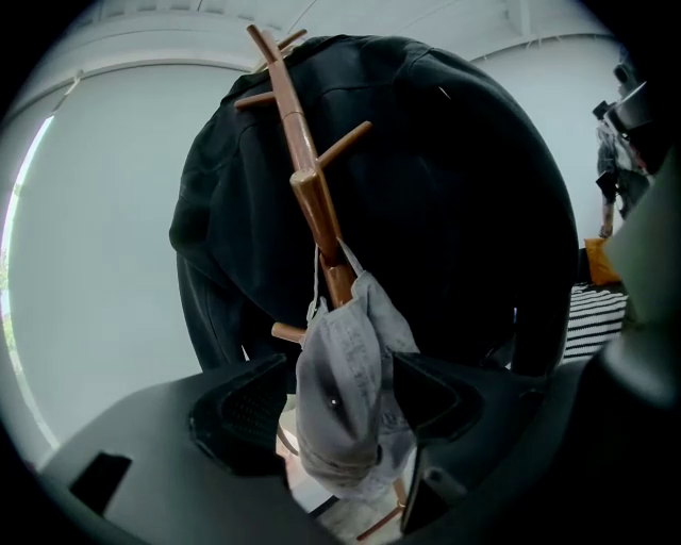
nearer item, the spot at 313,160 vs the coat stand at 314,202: the coat stand at 314,202
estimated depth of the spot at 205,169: 20.8 centimeters
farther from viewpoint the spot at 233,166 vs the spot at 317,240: the spot at 233,166
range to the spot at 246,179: 20.2 centimeters
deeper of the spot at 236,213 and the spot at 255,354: the spot at 255,354
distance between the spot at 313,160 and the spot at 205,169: 22.4 centimeters
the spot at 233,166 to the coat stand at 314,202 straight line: 22.9 centimeters
